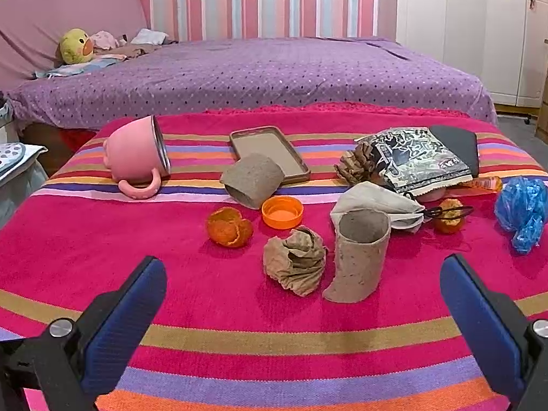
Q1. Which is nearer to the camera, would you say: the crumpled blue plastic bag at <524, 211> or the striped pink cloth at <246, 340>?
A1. It looks like the striped pink cloth is nearer.

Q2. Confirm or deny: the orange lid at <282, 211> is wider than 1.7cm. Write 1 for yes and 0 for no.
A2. 1

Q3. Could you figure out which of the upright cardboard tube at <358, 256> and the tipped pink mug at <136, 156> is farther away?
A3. I think the tipped pink mug.

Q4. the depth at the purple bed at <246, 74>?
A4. I'd say 115.9cm.

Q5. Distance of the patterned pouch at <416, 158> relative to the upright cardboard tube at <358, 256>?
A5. Roughly 18.0cm in a straight line.

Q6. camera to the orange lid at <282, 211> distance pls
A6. Roughly 33.5cm from the viewpoint.

